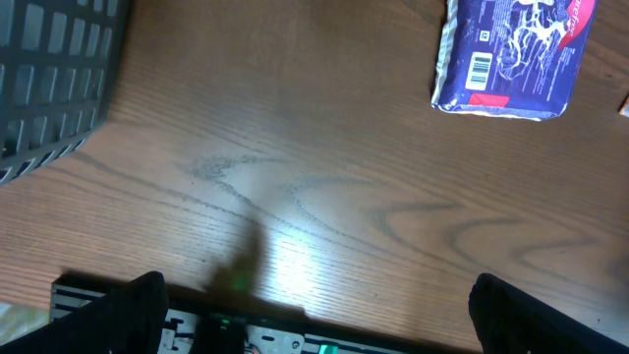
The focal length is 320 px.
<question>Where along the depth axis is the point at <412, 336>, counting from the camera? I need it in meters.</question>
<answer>It's roughly 0.435 meters from the lens.</answer>
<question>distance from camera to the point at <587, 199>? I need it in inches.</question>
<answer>I'd say 15.8 inches.</answer>
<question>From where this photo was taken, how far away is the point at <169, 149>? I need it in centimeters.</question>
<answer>34.8 centimeters.</answer>
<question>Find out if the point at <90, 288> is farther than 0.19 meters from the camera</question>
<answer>yes</answer>
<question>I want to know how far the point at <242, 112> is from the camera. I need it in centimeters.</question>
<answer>About 34.4 centimeters.</answer>
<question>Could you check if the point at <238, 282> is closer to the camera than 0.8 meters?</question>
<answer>yes</answer>
